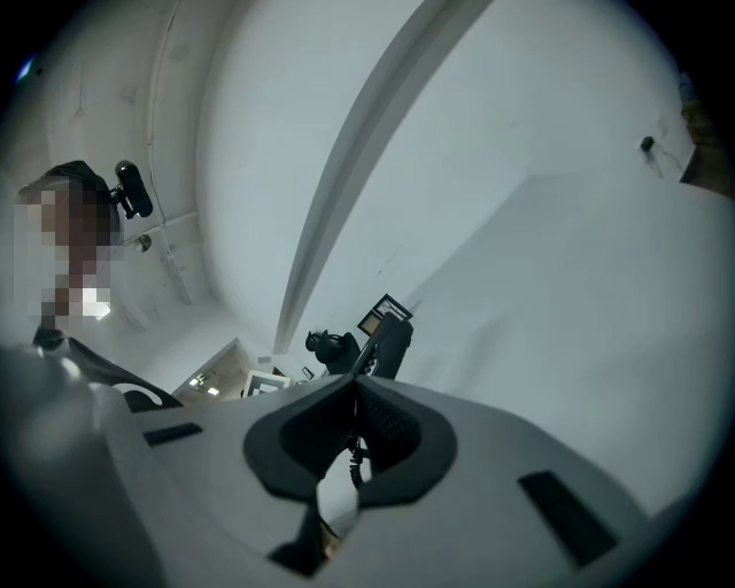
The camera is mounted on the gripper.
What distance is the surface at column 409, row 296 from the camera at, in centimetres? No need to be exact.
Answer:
roughly 95cm
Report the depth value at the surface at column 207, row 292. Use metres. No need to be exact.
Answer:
roughly 2.28m
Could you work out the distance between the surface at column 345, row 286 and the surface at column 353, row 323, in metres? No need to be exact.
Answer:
roughly 0.32m
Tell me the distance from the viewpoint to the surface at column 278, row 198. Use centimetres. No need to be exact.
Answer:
roughly 84cm
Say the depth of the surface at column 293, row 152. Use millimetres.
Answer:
roughly 657mm
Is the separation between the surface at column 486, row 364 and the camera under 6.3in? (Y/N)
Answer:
N
